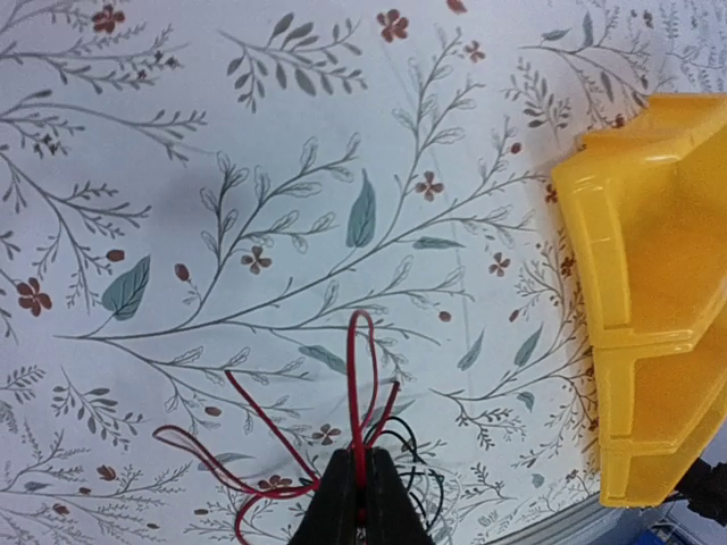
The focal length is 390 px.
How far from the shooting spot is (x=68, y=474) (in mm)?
154

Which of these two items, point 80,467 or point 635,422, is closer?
point 80,467

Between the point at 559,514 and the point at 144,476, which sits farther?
the point at 559,514

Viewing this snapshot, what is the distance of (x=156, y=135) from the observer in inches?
5.40

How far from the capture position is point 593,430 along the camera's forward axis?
29.1cm

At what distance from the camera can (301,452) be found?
0.640 feet

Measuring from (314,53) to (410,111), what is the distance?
51mm

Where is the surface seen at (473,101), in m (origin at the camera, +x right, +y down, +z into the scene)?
(0.057, -0.083, 0.177)

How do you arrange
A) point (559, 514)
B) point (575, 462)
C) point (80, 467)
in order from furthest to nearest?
point (559, 514) → point (575, 462) → point (80, 467)

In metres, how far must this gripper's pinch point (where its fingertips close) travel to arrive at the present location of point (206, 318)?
0.101

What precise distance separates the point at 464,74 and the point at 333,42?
6.7cm

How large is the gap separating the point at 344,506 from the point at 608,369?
0.738ft

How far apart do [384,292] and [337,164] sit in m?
0.065

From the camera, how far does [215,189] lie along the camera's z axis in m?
0.151

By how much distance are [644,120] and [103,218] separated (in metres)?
0.316

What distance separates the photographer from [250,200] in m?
0.157

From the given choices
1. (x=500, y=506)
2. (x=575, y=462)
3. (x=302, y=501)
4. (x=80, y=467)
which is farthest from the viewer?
(x=575, y=462)

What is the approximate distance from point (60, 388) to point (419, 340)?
188 millimetres

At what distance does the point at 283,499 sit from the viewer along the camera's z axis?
200 millimetres

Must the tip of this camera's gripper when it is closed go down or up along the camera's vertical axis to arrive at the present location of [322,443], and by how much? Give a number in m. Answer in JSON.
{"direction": "down", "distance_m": 0.045}

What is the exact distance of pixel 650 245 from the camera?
0.789ft

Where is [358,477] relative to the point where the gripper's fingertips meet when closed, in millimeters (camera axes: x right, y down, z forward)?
(-1, -2, -11)

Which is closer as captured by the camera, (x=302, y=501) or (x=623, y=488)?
(x=302, y=501)

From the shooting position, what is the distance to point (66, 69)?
116 millimetres

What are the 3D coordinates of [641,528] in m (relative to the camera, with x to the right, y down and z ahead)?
(0.541, 0.503, 0.489)

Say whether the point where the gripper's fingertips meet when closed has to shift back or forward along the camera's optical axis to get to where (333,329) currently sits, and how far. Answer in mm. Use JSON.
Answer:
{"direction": "forward", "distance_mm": 89}

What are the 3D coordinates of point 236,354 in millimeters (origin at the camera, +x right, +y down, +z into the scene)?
(-57, 41, 171)
